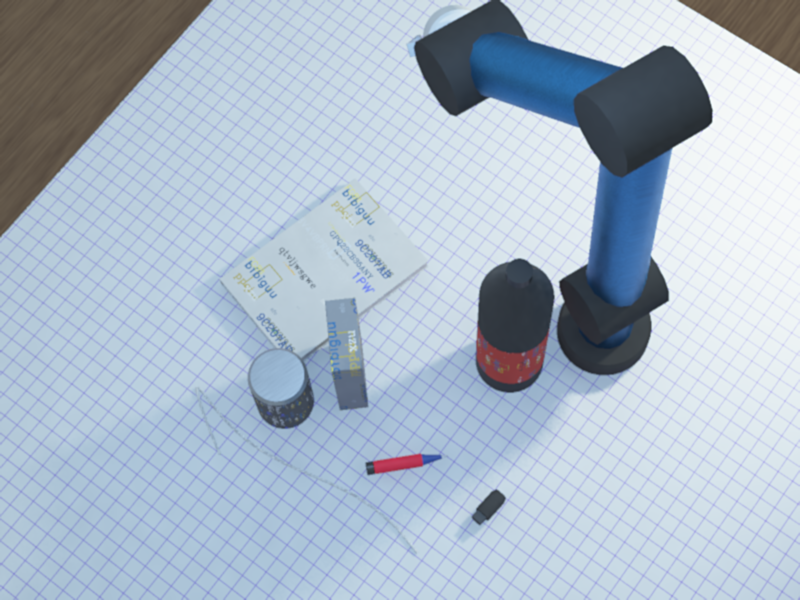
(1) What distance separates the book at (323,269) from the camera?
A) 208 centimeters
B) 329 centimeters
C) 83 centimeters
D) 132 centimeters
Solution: A)
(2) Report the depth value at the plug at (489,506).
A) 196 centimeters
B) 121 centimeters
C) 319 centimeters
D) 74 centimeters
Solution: A)
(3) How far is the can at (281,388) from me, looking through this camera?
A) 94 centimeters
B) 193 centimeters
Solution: B)
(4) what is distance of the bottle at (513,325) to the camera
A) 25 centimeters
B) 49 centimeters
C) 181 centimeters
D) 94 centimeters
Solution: C)
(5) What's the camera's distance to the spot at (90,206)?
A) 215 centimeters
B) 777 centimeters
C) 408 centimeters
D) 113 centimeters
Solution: A)
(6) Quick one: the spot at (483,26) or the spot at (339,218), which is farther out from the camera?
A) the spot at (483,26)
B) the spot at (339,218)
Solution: B)
